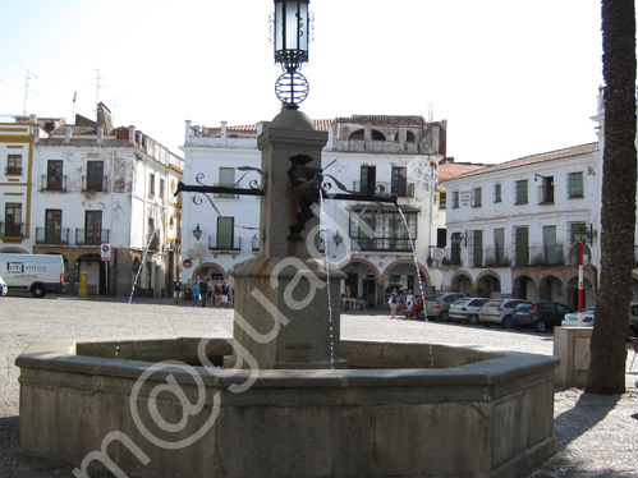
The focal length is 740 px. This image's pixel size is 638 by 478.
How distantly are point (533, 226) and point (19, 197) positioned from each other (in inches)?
1277

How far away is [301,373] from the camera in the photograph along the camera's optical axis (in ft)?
15.4

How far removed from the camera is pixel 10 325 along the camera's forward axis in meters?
19.3

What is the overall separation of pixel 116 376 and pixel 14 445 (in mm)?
1609

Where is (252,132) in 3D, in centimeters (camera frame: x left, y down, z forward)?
(447, -718, 5003)

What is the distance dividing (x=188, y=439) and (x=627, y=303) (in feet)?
23.7

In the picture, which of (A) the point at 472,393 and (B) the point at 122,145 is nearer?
(A) the point at 472,393

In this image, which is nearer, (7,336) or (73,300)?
(7,336)

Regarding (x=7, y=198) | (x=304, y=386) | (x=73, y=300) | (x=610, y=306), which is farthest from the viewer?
(x=7, y=198)

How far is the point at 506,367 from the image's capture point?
5.19 m

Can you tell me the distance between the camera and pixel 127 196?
48.4 m

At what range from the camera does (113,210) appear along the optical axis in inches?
1895

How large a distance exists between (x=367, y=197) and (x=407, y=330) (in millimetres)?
19398

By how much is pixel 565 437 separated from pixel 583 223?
34315 millimetres

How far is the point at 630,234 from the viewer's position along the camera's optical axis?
32.4 ft

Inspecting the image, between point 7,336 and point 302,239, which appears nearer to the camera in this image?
point 302,239

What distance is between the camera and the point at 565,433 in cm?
713

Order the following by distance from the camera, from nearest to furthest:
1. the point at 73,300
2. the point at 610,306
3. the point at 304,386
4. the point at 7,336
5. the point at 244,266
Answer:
the point at 304,386 → the point at 244,266 → the point at 610,306 → the point at 7,336 → the point at 73,300

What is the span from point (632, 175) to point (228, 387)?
742cm

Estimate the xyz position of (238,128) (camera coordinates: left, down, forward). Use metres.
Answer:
(5.53, -7.59, 51.13)

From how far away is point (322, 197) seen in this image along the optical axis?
20.3 ft

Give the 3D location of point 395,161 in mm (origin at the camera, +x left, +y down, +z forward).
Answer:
(-5162, -5188, 49655)

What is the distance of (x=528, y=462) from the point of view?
550cm
